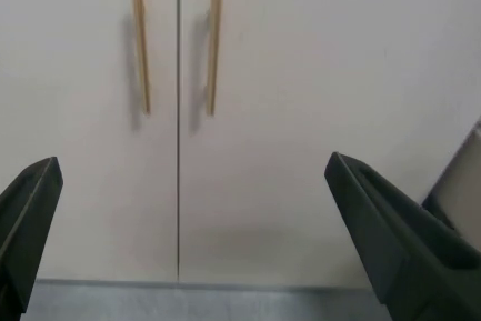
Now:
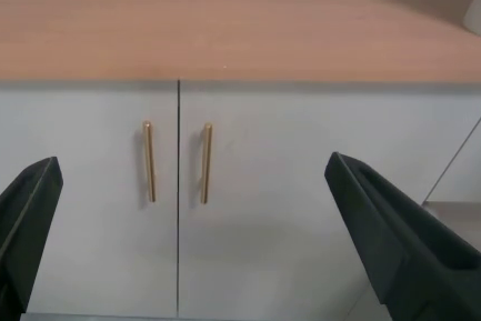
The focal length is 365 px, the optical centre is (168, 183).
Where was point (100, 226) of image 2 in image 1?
[86, 159]
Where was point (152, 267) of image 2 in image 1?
[149, 216]
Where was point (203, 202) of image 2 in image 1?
[210, 115]
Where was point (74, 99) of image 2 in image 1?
out of view
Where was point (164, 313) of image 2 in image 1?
[163, 277]
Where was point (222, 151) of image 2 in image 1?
[233, 41]
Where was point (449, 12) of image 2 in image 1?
out of view
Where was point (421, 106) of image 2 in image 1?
out of view
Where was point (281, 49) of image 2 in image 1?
out of view
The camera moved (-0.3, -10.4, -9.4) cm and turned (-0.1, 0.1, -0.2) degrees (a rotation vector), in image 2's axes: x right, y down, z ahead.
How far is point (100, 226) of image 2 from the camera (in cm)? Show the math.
Same point in image 1: (86, 159)
Lens distortion: small
Without the rotation = (86, 159) rotated by (0.1, -0.1, 0.2) degrees = (85, 158)
Shift in y = 158 - 226 = -68 px
Pixels from centre = 158 - 183 = -25 px
Depth = (focal length * move down - pixels from centre * move ahead) / shift = (365 * (-10.4) - (-25) * (-9.4)) / (-68) = (-3796 - 235) / (-68) = -4031 / (-68) = 59.3 cm
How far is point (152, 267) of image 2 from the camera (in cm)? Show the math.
Same point in image 1: (149, 216)
Lens distortion: small
Without the rotation = (149, 216) rotated by (0.1, -0.1, 0.2) degrees = (148, 215)
Shift in y = 215 - 267 = -52 px
Pixels from centre = 215 - 183 = 32 px
Depth = (focal length * move down - pixels from centre * move ahead) / shift = (365 * (-10.4) - 32 * (-9.4)) / (-52) = (-3796 - (-300.8)) / (-52) = -3495.2 / (-52) = 67.2 cm
